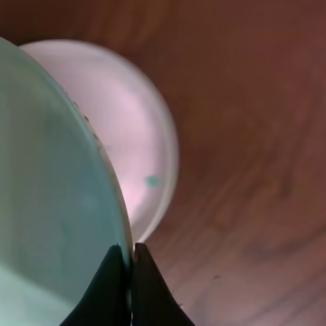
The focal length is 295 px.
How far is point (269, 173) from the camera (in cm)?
24.0
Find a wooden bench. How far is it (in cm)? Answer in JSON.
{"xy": [289, 136], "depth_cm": 24.3}
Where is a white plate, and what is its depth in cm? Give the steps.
Pixel: (139, 136)
Opposite edges: (73, 40), (168, 204)
Size in the image = sqrt((168 - 73)^2 + (204 - 40)^2) = 190 px
Actual size ≈ 15.0 cm
Distance from the camera = focal length * actual size / size in the image = 295 * 15.0 / 190 = 23.3 cm
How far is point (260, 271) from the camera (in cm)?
23.1
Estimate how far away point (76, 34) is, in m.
0.262
